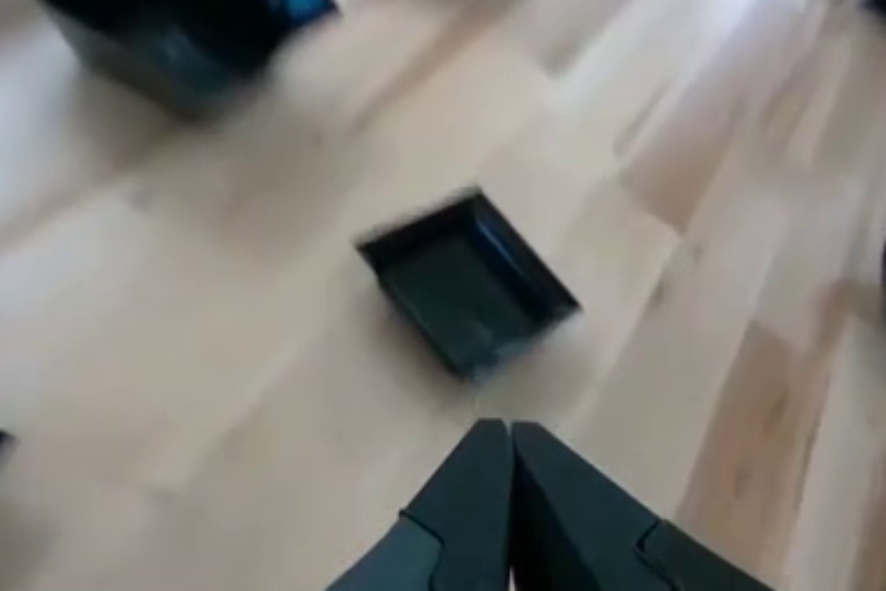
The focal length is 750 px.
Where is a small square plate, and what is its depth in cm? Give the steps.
Pixel: (469, 280)
Edge pixels: (414, 219), (525, 349)
Size in pixels = sqrt((525 - 414)^2 + (349 - 219)^2) = 171 px
Real size ≈ 6.1 cm
Distance from the camera = focal length * real size / size in pixels = 750 * 6.1 / 171 = 26.8 cm
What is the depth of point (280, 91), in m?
0.30
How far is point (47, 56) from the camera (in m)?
0.27
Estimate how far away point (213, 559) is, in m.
0.20
